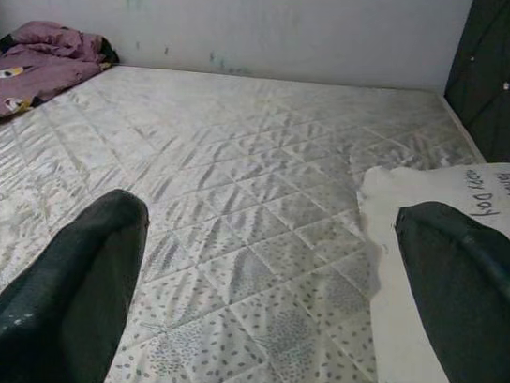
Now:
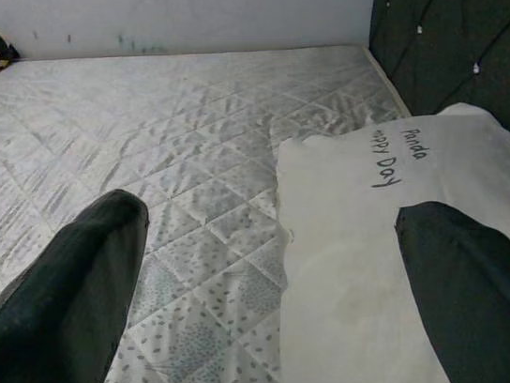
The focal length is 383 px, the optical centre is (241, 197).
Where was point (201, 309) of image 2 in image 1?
[292, 299]
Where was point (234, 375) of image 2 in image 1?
[324, 358]
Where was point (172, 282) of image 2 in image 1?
[266, 273]
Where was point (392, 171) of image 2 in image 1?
[489, 204]
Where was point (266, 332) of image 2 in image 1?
[351, 329]
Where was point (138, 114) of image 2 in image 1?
[228, 126]
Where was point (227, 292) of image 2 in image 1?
[315, 290]
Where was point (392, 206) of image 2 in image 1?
hidden
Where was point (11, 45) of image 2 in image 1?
[115, 51]
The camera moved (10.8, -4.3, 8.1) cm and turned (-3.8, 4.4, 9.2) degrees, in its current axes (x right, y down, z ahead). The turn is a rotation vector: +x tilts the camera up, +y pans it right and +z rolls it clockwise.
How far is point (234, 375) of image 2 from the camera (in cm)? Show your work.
In image 1: (324, 358)
Lens distortion: small
Without the rotation = (324, 358) rotated by (3.8, -4.4, -9.2) degrees = (314, 314)
Shift in x = 314 − 234 = 80 px
Pixels from centre = 314 − 241 = 73 px
Depth = (focal length × move right − pixels from centre × move ahead) / shift = (383 × 10.8 − 73 × 8.1) / 80 = (4136.4 − 591.3) / 80 = 3545.1 / 80 = 44.3 cm
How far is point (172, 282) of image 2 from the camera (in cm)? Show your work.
In image 1: (266, 273)
Lens distortion: small
Without the rotation = (266, 273) rotated by (3.8, -4.4, -9.2) degrees = (246, 244)
Shift in x = 246 − 172 = 74 px
Pixels from centre = 246 − 241 = 5 px
Depth = (focal length × move right − pixels from centre × move ahead) / shift = (383 × 10.8 − 5 × 8.1) / 74 = (4136.4 − 40.5) / 74 = 4095.9 / 74 = 55.4 cm
